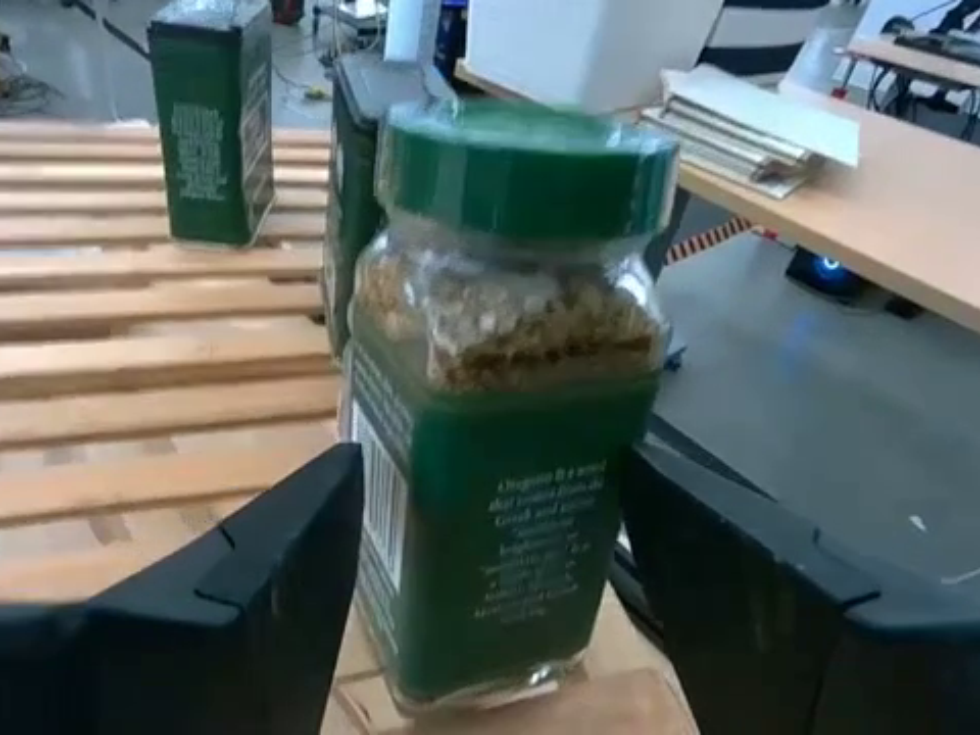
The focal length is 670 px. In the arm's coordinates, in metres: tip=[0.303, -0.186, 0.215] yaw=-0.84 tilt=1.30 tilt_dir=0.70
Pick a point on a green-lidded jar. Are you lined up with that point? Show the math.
Green-lidded jar: at (505, 350)
Spot straight below the gripper: (494, 480)
Offset right in the picture ≈ -0.005 m
Offset up in the picture ≈ -0.008 m (measured in the arm's xy plane; from this camera angle, the point appears above the landing spot)
Picture right, in the arm's axes = (cos(yaw), sin(yaw)) = (cos(-0.84), sin(-0.84)) = (0.667, -0.745)
Picture up, in the arm's axes = (-sin(yaw), cos(yaw)) = (0.745, 0.667)
Move = offset right * picture right + offset up * picture up = -0.005 * (0.667, -0.745) + (-0.008) * (0.745, 0.667) = (-0.009, -0.002) m
Target = tip + move = (0.303, -0.186) + (-0.009, -0.002) = (0.294, -0.188) m
Length of the move = sqrt((-0.009)^2 + (-0.002)^2) = 0.009 m
Lined up (within 0.02 m)? 0.009 < 0.02, so yes
